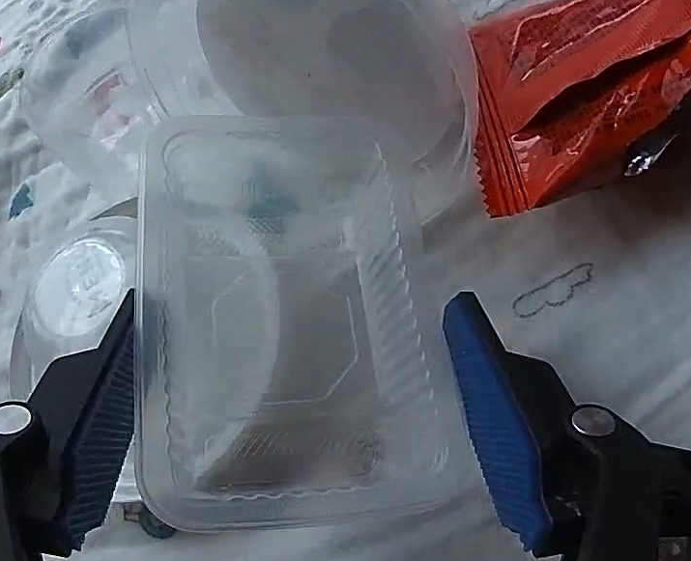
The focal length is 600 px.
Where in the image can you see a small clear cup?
(78, 290)

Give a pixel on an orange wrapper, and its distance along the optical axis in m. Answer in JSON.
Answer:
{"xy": [615, 88], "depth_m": 0.124}

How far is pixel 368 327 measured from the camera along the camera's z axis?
0.448 feet

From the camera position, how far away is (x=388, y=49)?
13.1cm

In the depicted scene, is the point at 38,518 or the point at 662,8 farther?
the point at 662,8

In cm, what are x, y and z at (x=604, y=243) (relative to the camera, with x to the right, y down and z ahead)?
(6.4, -0.7, 13.8)

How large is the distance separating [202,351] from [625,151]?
101mm

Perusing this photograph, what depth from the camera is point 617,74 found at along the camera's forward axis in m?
0.125

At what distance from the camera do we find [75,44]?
0.268 meters

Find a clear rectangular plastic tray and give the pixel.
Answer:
(285, 319)

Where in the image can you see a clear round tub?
(296, 31)

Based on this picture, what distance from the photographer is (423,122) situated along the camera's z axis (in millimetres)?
145

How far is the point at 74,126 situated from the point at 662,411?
248 millimetres

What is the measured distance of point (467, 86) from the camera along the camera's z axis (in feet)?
0.443

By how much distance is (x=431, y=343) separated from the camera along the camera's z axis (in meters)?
0.130

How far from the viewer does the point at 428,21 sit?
12.5cm

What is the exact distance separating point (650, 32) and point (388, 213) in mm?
79

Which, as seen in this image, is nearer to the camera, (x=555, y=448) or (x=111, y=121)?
(x=555, y=448)

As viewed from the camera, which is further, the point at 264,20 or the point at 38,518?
the point at 264,20

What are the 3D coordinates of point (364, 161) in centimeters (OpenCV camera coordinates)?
(0.5, -3.0, 14.7)
